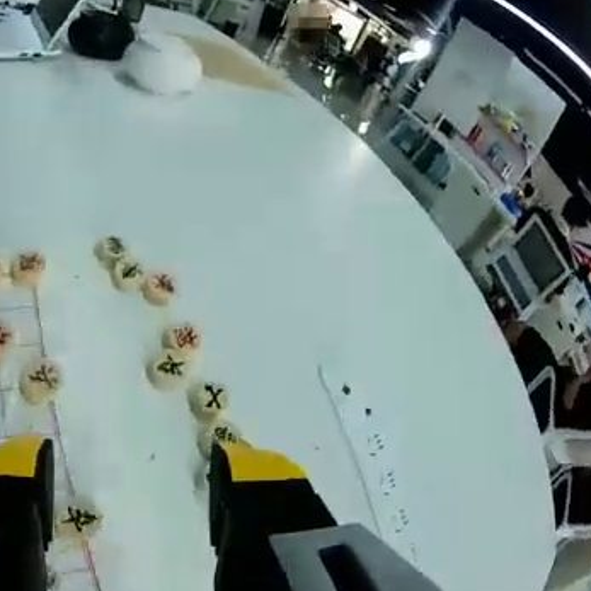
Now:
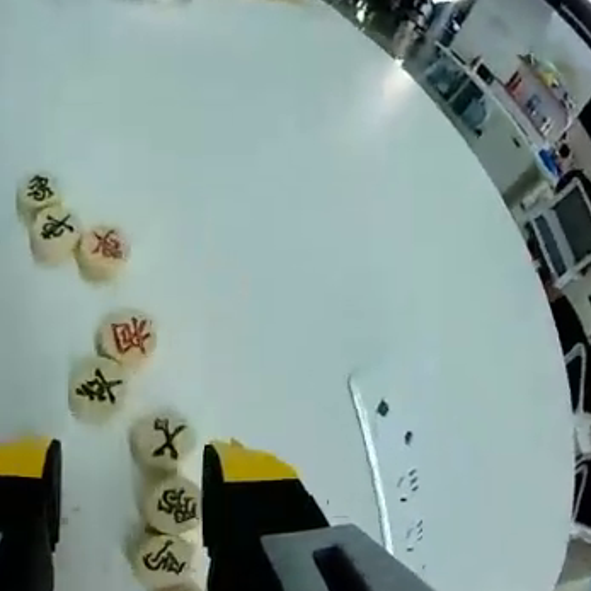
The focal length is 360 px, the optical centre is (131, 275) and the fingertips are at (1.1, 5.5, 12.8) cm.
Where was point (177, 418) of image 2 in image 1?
[218, 385]
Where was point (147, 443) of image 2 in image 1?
[202, 398]
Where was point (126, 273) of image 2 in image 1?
[178, 301]
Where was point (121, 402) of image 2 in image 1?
[185, 375]
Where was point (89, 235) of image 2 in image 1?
[152, 277]
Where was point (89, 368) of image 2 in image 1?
[161, 356]
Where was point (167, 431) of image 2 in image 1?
[213, 392]
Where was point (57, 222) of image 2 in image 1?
[130, 267]
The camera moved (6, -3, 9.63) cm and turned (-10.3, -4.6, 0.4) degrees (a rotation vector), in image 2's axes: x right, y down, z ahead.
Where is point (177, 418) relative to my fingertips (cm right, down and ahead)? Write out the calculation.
In image 1: (218, 385)
Lens distortion: small
With the camera's turn undone = (218, 385) rotated by (10.3, 4.6, -0.4) degrees = (246, 318)
Shift in y = 318 - 418 = -100 px
Pixels from centre = 318 - 275 = 43 px
Depth = (focal length * move down - pixels from centre * move ahead) / shift = (360 * (-3) - 43 * 9.63) / (-100) = (-1080 - 414.09) / (-100) = -1494.09 / (-100) = 14.9 cm
Right of the camera: about 2.0 cm
Down from the camera: about 6.3 cm
Offset = (right, down, depth) - fingertips = (2.0, 6.3, 14.9) - (1.1, 5.5, 12.8) = (0.9, 0.8, 2.1) cm
Would closing now pinch that exact spot? no
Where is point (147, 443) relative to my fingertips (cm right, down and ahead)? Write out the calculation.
In image 1: (202, 398)
Lens distortion: noticeable, but triangulation still works here
With the camera's turn undone = (202, 398) rotated by (10.3, 4.6, -0.4) degrees = (229, 330)
Shift in y = 330 - 443 = -113 px
Pixels from centre = 330 - 275 = 55 px
Depth = (focal length * move down - pixels from centre * move ahead) / shift = (360 * (-3) - 55 * 9.63) / (-113) = (-1080 - 529.65) / (-113) = -1609.65 / (-113) = 14.2 cm
Right of the camera: about 0.7 cm
Down from the camera: about 7.2 cm
Offset = (right, down, depth) - fingertips = (0.7, 7.2, 14.2) - (1.1, 5.5, 12.8) = (-0.4, 1.7, 1.4) cm
Would closing now pinch that exact spot? maybe
